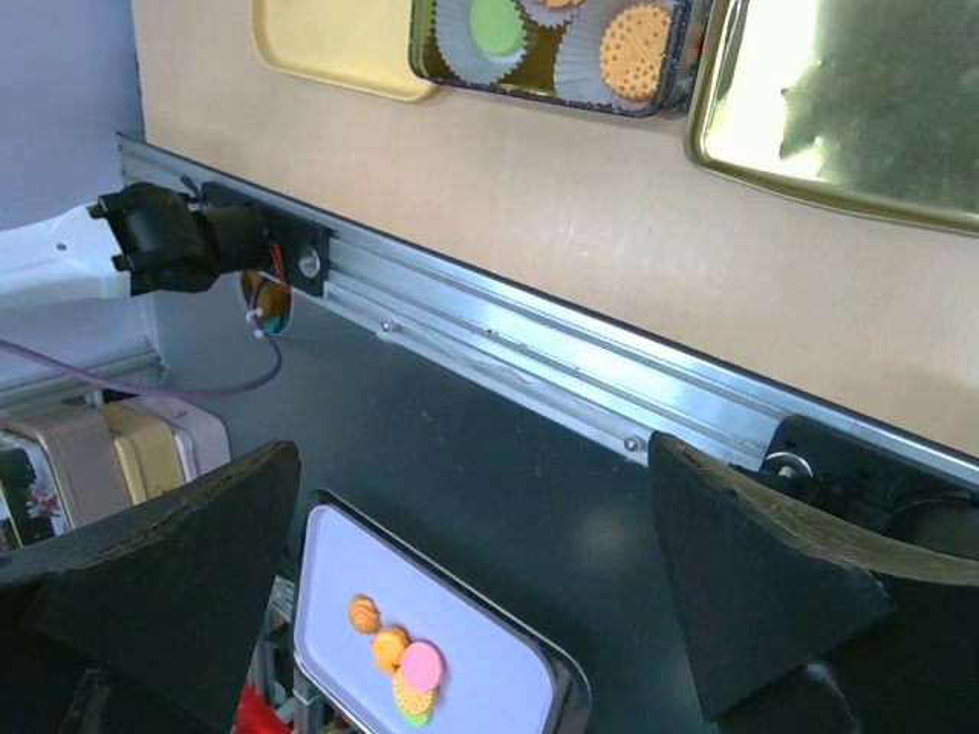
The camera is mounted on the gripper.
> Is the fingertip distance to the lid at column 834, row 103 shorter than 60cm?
Yes.
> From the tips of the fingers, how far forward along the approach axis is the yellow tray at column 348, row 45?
Something like 41.6cm.
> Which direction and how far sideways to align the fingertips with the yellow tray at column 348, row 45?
Looks like 10.5cm to the left.
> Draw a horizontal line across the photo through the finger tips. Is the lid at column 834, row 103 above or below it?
The lid at column 834, row 103 appears above the finger tips in the photo.
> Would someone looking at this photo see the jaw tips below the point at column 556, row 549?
No.
